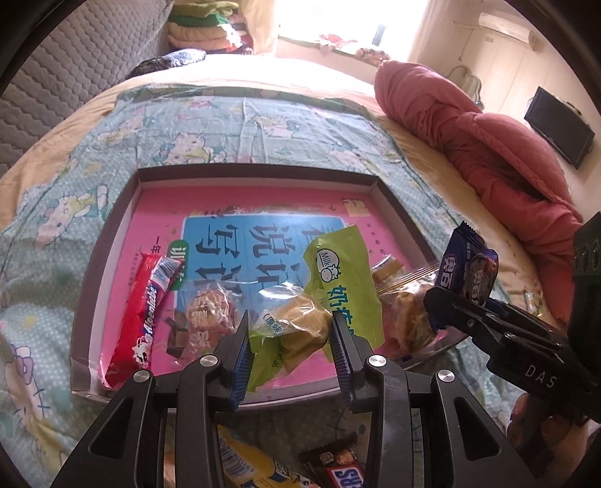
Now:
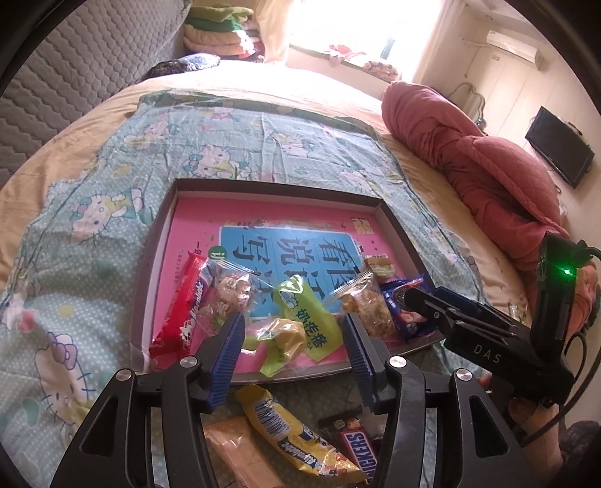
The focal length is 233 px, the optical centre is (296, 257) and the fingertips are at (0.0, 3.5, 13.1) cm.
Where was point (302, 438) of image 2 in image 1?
[274, 480]
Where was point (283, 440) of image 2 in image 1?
[247, 483]
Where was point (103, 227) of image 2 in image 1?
[64, 229]
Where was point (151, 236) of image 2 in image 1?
[104, 234]
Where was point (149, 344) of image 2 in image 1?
[98, 357]
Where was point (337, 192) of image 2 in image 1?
[326, 169]
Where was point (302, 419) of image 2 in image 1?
[276, 453]
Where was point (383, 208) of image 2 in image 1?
[380, 186]
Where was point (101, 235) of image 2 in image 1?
[62, 237]
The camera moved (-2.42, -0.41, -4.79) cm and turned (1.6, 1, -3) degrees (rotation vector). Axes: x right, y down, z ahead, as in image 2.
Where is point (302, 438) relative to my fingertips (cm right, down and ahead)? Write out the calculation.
In image 1: (274, 480)
Lens distortion: too large to triangulate
Estimated depth ≈ 12.6 cm
Right of the camera ≈ 0.5 cm
Down from the camera ≈ 12.6 cm
From the fingertips = (right, down, depth) - fingertips = (0.5, 12.6, 12.6) - (0.0, 3.5, 13.1) = (0.5, 9.1, -0.5) cm
Is that point where the fingertips would close? no
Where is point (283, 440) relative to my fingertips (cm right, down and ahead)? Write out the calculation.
In image 1: (247, 483)
Lens distortion: too large to triangulate
Estimated depth ≈ 11.9 cm
Right of the camera ≈ -0.8 cm
Down from the camera ≈ 12.2 cm
From the fingertips = (right, down, depth) - fingertips = (-0.8, 12.2, 11.9) - (0.0, 3.5, 13.1) = (-0.8, 8.7, -1.2) cm
Is that point where the fingertips would close? no
